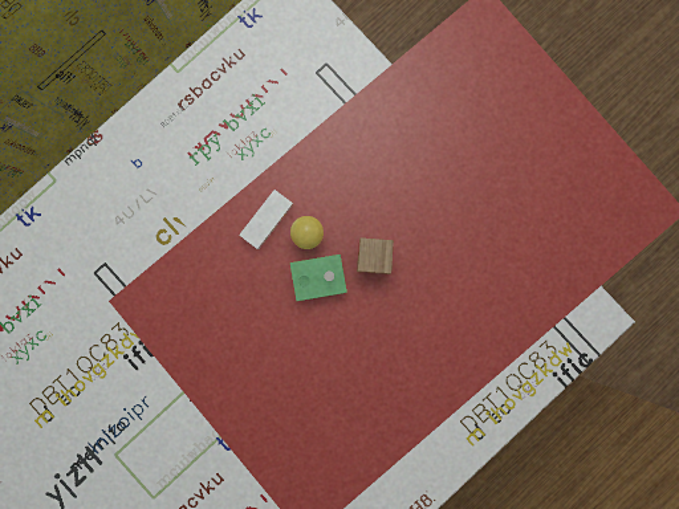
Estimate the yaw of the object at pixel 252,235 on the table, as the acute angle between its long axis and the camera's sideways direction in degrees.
around 53 deg
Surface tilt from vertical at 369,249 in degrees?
around 90 deg
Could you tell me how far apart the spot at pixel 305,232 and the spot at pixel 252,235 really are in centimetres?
around 7.1 centimetres
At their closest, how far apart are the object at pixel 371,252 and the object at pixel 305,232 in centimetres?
around 4.4 centimetres
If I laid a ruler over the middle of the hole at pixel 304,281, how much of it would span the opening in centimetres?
around 1.3 centimetres
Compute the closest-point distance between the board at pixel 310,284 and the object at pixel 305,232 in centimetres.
around 1.2 centimetres
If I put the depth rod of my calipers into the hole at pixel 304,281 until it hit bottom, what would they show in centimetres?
around 0.5 centimetres
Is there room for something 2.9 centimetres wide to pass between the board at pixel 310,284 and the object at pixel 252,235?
yes
